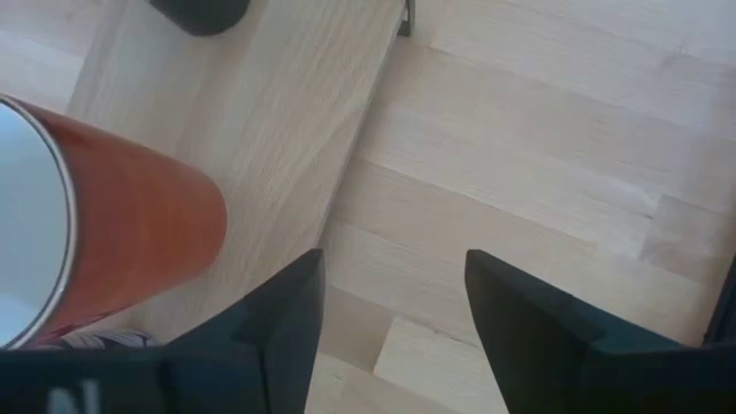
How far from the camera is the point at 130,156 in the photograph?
166 millimetres

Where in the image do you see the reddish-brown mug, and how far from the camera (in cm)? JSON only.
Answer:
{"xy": [127, 230], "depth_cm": 14.9}

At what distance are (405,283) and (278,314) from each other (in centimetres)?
20.6

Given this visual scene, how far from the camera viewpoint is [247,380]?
0.051 metres

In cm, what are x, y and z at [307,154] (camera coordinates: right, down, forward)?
(-3.9, -3.4, 24.0)

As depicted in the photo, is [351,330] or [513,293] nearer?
[513,293]

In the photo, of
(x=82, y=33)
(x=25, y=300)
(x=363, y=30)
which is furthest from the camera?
(x=82, y=33)

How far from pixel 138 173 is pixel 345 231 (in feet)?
0.467

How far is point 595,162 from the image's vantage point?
25.4 centimetres

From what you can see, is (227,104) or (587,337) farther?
(227,104)

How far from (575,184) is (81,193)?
274mm

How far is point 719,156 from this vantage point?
244 millimetres

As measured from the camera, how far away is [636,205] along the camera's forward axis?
24.8 cm

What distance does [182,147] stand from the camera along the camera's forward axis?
25.0 cm

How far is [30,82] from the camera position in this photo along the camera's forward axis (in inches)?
12.67

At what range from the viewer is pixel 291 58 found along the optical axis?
24.5cm

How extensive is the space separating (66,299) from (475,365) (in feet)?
0.758

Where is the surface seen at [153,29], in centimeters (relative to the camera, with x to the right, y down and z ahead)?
(-15.0, -12.5, 25.9)
